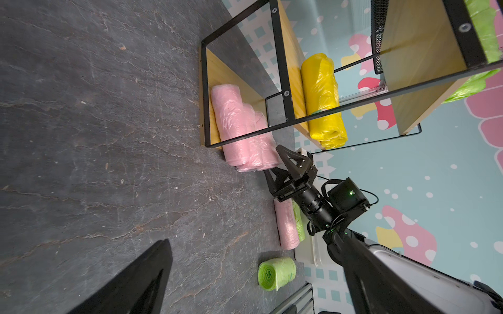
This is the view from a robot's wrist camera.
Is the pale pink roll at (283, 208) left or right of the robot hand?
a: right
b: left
a
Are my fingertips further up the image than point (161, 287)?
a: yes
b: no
a
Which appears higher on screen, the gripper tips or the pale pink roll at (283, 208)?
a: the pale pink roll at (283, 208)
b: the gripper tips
a
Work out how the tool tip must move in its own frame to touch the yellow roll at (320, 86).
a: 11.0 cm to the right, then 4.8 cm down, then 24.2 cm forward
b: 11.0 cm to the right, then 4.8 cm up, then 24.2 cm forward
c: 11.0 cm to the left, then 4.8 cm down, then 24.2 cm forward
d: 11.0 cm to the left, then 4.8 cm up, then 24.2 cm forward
b
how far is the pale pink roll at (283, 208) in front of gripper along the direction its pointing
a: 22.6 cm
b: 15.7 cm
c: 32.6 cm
c
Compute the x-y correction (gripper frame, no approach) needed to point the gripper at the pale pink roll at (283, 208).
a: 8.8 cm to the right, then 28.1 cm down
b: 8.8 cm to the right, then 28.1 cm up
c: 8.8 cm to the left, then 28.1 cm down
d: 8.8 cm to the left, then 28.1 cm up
a
